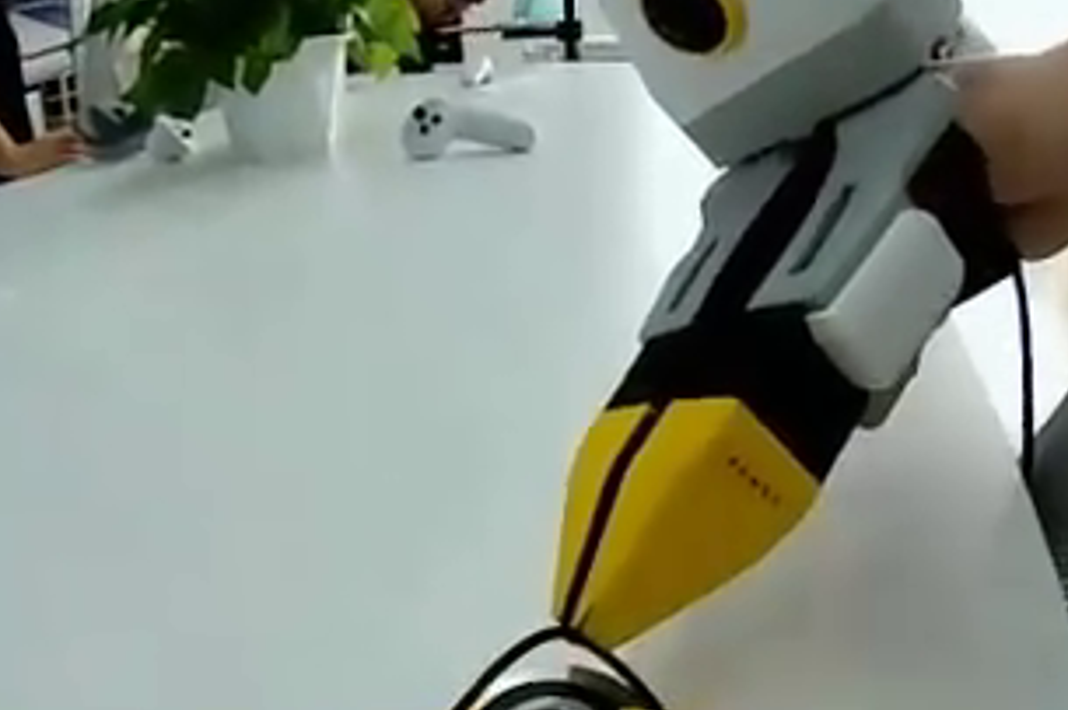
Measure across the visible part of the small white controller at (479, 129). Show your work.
Actual span ~ 12.1 cm
Opposite edges: (404, 129), (530, 129)
Span in the image = 530 - 404 = 126 px
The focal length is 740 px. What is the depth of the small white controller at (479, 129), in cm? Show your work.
Distance = focal length * actual span / span in the image = 740 * 12.1 / 126 = 71.1 cm
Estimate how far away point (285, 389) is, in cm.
27.6
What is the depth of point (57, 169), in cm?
87.1
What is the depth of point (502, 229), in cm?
45.7
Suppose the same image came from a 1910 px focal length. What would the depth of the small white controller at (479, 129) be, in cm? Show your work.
Distance = focal length * actual span / span in the image = 1910 * 12.1 / 126 = 183.4 cm
